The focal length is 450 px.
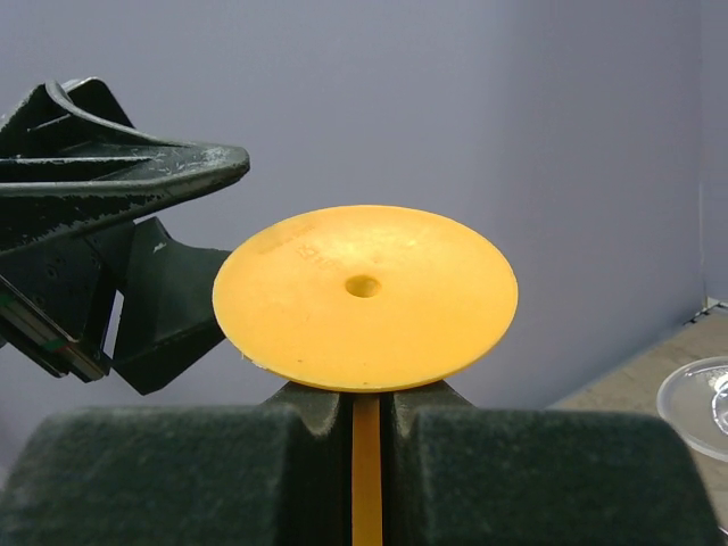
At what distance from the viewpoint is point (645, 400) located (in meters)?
0.621

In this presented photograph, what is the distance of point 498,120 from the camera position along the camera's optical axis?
551mm

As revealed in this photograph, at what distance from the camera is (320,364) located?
0.285 feet

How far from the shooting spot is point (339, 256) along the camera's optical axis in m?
0.116

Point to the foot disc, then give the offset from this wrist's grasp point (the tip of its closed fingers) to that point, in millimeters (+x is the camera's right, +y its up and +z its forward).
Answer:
(364,296), offset (-1, 12, -39)

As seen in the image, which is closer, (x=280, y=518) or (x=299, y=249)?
(x=280, y=518)

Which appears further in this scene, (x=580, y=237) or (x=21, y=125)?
(x=580, y=237)

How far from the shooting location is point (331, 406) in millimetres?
78

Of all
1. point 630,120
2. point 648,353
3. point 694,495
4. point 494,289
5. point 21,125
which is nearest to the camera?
point 694,495

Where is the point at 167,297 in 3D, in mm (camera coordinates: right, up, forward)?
(-79, -7, 172)

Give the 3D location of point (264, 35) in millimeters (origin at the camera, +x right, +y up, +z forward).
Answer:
(-108, 246, 449)

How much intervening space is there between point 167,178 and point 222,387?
18.43 inches

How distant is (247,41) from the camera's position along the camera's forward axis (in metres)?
0.445

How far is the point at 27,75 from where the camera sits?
40.3 cm

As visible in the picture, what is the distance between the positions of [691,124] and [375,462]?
775 mm

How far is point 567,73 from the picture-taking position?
559 millimetres

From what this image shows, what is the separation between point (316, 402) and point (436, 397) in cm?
2.2

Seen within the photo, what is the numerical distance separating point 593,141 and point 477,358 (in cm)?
61.8
